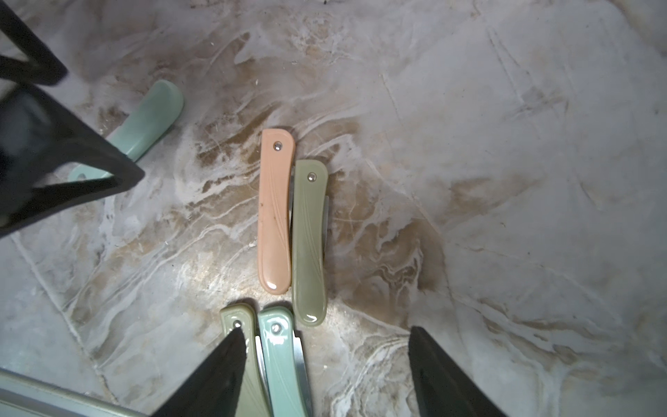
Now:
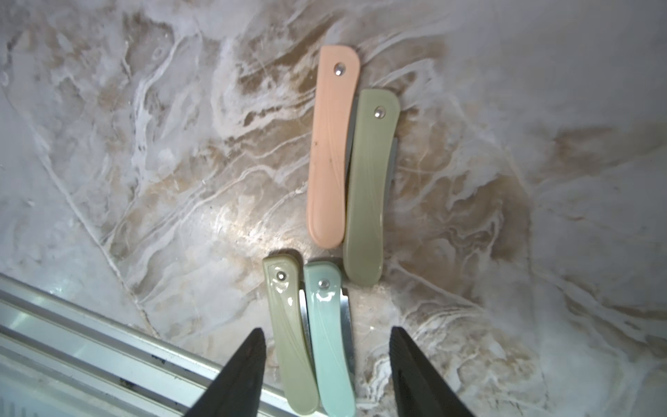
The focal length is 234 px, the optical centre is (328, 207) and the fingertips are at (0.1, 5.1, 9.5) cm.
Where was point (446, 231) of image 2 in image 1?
[379, 269]
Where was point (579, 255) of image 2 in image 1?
[486, 280]
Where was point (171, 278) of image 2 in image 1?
[133, 338]
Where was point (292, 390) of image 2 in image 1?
out of view
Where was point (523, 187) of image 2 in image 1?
[433, 228]
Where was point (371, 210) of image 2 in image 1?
[312, 258]
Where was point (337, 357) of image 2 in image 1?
[294, 401]
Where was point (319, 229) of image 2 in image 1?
[269, 278]
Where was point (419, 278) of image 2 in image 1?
[361, 314]
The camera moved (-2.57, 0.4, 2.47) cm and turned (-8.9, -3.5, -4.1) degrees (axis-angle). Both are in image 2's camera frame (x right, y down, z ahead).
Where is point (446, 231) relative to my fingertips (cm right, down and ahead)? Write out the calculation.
In image 1: (379, 269)
Lens distortion: small
Without the rotation = (379, 269) rotated by (8.9, 3.5, 4.1) degrees = (389, 236)
Disparity in x = 389 - 446 = -57 px
Pixels from centre = 389 - 328 = 61 px
Depth = (focal length * move right - pixels from centre * move ahead) / disparity = (234 * (-2.57) - 61 * 2.47) / (-57) = (-601.38 - 150.67) / (-57) = -752.05 / (-57) = 13.2 cm
Right of the camera = (x - centre x) * depth / focal length = (446 - 328) * 13.2 / 234 = 6.7 cm
Down from the camera = (y - centre y) * depth / focal length = (231 - 207) * 13.2 / 234 = 1.4 cm
Offset = (right, down, depth) - fingertips = (6.7, 1.4, 13.2) - (0.1, 5.1, 9.5) = (6.6, -3.7, 3.7) cm
If I closed now, would that point be between the fingertips? no
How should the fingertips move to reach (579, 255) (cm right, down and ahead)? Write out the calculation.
In image 1: (486, 280)
Lens distortion: small
Without the rotation = (486, 280) rotated by (8.9, 3.5, 4.1) degrees = (496, 255)
Disparity in x = 496 - 579 = -83 px
Pixels from centre = 496 - 328 = 168 px
Depth = (focal length * move right - pixels from centre * move ahead) / disparity = (234 * (-2.57) - 168 * 2.47) / (-83) = (-601.38 - 414.96) / (-83) = -1016.34 / (-83) = 12.2 cm
Right of the camera = (x - centre x) * depth / focal length = (579 - 328) * 12.2 / 234 = 13.1 cm
Down from the camera = (y - centre y) * depth / focal length = (255 - 207) * 12.2 / 234 = 2.5 cm
Offset = (right, down, depth) - fingertips = (13.1, 2.5, 12.2) - (0.1, 5.1, 9.5) = (13.0, -2.6, 2.7) cm
If I closed now, would that point be between the fingertips? no
